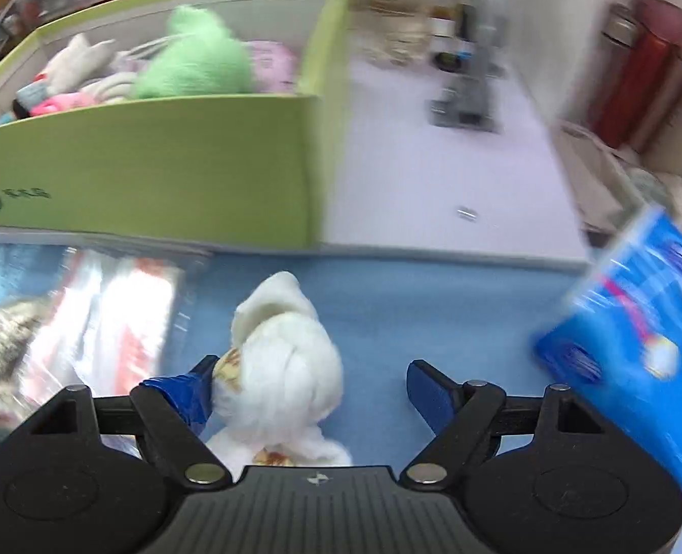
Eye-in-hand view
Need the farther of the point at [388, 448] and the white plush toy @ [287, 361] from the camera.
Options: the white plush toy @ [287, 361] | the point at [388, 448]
the point at [388, 448]
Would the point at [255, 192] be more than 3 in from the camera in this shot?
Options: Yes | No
Yes
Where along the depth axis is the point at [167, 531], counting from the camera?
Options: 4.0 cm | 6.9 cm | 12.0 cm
4.0 cm
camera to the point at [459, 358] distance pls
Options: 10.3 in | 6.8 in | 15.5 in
6.8 in
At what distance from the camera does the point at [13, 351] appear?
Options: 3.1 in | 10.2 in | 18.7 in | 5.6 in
5.6 in
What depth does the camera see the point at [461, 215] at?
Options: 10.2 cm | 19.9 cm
19.9 cm
